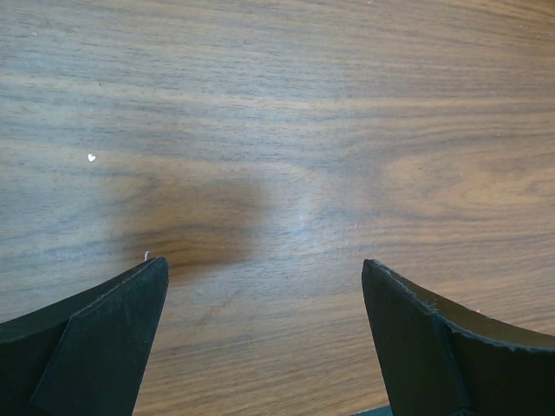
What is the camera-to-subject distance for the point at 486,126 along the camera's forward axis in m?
0.255

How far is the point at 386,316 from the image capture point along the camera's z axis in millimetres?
114

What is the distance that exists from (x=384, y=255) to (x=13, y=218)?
0.224 metres

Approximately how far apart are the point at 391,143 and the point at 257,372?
180 mm

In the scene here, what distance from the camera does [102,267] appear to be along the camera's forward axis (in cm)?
18.4

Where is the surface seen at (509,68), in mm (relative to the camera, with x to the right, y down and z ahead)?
(172, -108, 254)

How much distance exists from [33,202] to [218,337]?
0.128 meters

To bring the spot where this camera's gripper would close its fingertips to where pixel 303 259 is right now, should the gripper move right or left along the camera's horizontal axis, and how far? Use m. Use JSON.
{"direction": "right", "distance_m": 0.022}

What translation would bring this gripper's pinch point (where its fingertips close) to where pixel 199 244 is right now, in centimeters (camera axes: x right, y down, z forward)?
(-4.1, -0.4, 5.1)

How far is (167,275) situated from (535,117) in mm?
301

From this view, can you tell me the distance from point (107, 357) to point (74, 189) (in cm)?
11.1

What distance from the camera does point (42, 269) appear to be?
0.574 feet

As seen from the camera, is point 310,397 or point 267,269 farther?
point 310,397

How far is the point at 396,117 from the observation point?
8.99 inches

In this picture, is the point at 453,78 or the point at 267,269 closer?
the point at 267,269

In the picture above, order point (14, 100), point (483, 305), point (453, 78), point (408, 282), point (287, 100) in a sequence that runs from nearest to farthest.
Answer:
point (408, 282)
point (14, 100)
point (287, 100)
point (453, 78)
point (483, 305)

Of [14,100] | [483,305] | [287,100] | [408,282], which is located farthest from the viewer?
[483,305]

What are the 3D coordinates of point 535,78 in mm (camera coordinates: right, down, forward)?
(199, -104, 263)

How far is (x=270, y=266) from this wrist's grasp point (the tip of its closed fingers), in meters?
0.069

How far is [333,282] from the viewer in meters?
0.234

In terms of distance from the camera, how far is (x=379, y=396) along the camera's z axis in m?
0.267

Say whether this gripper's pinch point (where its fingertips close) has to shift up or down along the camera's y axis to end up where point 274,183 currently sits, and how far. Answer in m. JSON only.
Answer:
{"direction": "up", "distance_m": 0.041}

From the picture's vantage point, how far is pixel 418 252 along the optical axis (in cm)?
25.4

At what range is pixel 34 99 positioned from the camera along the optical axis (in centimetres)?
16.1

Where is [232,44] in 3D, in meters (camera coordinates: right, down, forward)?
(-0.028, -0.092, 0.187)

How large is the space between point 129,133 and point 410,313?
0.159m

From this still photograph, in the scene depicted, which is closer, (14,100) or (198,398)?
(14,100)
